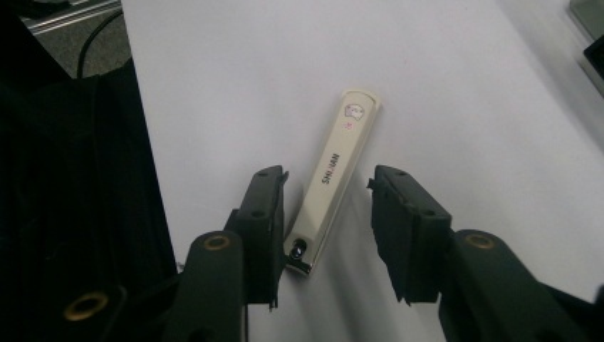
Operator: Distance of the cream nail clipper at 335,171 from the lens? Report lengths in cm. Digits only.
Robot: 10.8
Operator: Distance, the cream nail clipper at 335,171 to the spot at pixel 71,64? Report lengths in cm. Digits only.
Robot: 109.1
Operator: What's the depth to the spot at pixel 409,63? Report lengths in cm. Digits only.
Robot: 12.7
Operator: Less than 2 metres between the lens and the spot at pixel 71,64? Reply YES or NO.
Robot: YES
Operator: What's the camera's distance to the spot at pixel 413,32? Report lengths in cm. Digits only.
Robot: 13.2
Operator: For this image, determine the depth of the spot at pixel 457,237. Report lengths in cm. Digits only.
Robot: 6.5
